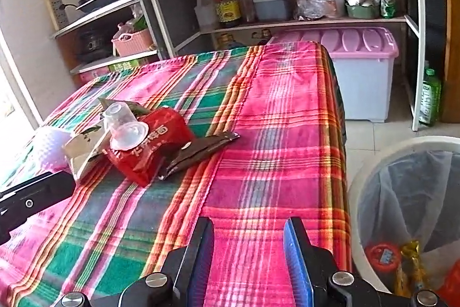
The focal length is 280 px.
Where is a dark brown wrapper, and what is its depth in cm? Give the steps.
Location: (198, 155)
Endpoints: (158, 175), (229, 130)
Span in the image = sqrt((229 - 158)^2 + (175 - 130)^2) = 84 px
Actual span ≈ 9.0 cm
Distance from the camera = focal length * actual span / span in the image = 280 * 9.0 / 84 = 30.0 cm
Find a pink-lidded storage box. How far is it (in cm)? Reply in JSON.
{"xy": [359, 67], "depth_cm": 94.6}
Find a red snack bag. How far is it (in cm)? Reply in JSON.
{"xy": [150, 149], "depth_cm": 28.4}
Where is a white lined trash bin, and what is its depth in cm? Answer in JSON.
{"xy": [450, 233], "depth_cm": 31.9}
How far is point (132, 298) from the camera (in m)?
0.067
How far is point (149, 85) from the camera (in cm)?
50.5
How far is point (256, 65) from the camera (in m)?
0.457
